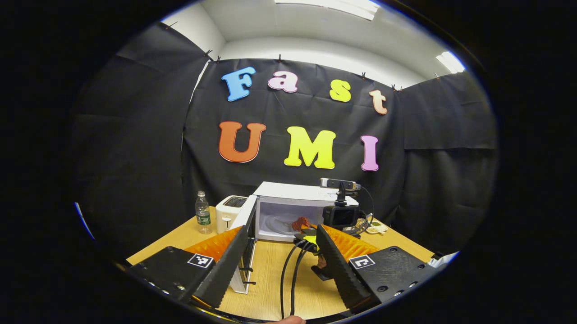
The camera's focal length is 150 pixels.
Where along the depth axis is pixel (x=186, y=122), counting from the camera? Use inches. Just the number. 31.5
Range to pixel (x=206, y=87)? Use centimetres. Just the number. 79.7
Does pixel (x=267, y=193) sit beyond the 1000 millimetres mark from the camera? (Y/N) N
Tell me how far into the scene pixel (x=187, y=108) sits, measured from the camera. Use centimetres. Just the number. 76.8
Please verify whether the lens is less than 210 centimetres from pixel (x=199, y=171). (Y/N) Y
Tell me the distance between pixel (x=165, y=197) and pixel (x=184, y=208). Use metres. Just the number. 0.205
